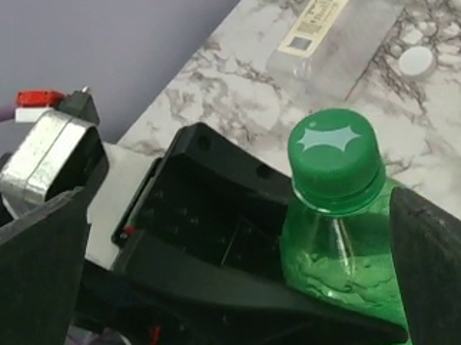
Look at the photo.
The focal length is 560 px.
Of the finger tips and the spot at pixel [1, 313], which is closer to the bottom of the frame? the spot at pixel [1, 313]
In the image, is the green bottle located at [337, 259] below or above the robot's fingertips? below
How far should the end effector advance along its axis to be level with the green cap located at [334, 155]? 2.7cm
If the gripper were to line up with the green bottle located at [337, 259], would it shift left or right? right
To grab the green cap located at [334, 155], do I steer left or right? right
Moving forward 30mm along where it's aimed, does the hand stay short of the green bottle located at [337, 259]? nope
